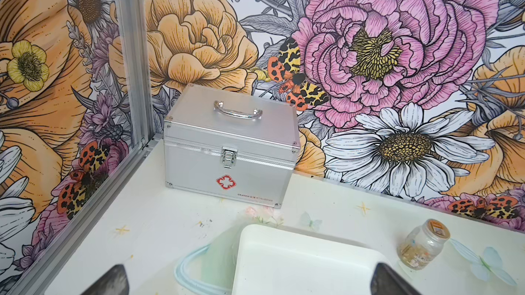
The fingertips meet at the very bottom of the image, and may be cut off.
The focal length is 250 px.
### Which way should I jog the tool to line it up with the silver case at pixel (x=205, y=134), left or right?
Left

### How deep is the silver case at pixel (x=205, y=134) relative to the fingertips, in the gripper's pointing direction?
About 343 mm

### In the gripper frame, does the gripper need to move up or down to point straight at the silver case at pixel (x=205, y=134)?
Down

